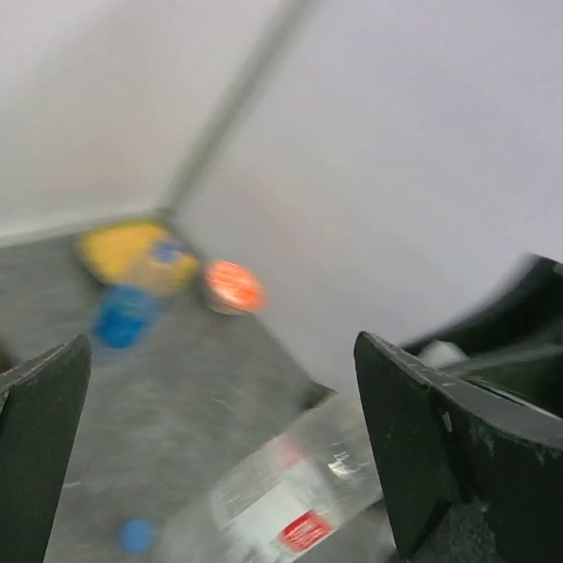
The bottle located at 129,307 lies to the gripper's left.
To be level with the bottle located at 129,307, the gripper must still advance 26.7 cm.
